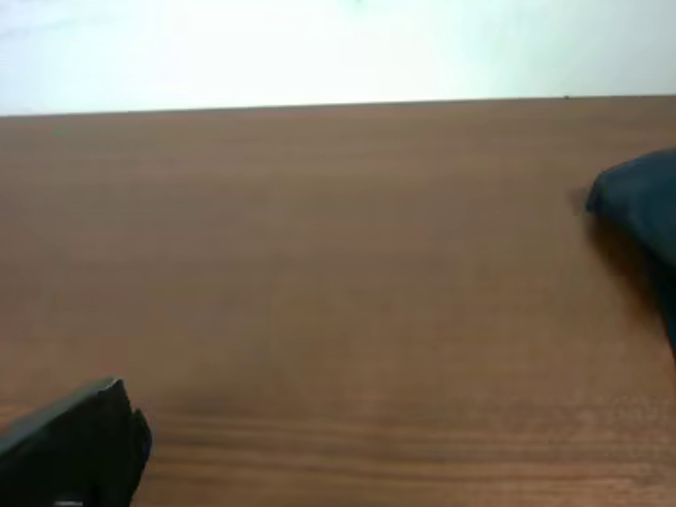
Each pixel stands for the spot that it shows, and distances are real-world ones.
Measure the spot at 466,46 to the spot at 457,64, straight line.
Just about 2.0 centimetres.
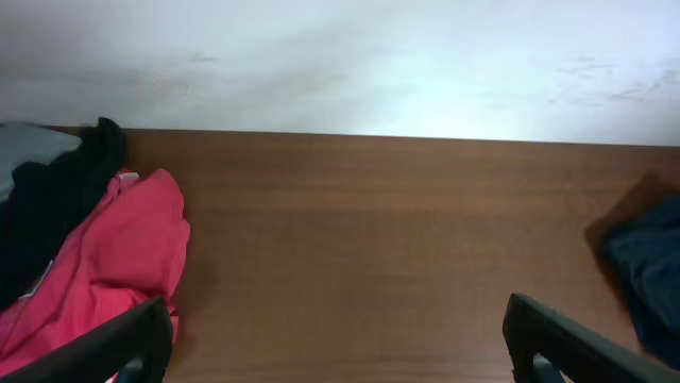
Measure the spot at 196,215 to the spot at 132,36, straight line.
Just about 26.5 centimetres.
